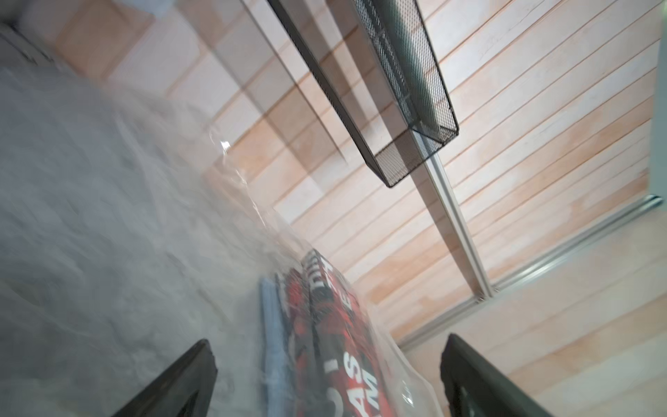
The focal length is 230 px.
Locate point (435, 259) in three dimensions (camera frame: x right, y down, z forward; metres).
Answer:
(0.330, 0.133, 0.716)

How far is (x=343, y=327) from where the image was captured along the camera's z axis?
11.78 inches

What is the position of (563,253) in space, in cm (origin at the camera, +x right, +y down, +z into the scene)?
(78.4, 12.5, 77.4)

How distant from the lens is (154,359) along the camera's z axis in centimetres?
20.0

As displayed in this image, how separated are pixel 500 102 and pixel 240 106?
53.0 cm

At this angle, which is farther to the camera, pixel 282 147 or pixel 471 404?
pixel 282 147

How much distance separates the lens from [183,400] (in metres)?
0.076

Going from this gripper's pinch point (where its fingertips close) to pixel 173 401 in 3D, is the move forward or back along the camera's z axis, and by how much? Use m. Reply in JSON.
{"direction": "back", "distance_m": 0.025}

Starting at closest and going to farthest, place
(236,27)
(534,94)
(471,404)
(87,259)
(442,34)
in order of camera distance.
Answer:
1. (471,404)
2. (87,259)
3. (236,27)
4. (442,34)
5. (534,94)

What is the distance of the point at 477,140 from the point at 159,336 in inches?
25.31

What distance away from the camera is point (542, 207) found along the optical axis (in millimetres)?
690

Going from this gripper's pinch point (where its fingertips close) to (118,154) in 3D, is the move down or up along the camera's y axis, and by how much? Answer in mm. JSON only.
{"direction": "up", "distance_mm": 120}

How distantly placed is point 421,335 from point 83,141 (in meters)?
1.009

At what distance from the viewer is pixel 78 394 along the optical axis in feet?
0.504

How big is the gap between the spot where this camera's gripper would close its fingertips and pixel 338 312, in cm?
23.1

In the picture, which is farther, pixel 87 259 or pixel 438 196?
pixel 438 196

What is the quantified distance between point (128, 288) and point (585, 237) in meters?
1.159

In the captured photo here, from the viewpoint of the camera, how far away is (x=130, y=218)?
257 millimetres

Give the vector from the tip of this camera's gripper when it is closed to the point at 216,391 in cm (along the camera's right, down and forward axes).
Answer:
(-10.8, 11.2, 13.1)

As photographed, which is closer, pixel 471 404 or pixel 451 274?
pixel 471 404

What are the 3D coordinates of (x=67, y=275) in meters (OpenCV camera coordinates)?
(-0.207, 0.046, 0.185)

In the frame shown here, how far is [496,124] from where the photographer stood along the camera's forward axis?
521 mm

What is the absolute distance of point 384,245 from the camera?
64.1 centimetres

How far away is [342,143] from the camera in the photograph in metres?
0.478

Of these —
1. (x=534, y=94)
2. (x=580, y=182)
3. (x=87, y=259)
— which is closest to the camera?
(x=87, y=259)

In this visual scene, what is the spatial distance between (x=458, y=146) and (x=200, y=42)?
53.0cm

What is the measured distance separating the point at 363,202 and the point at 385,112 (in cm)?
19.3
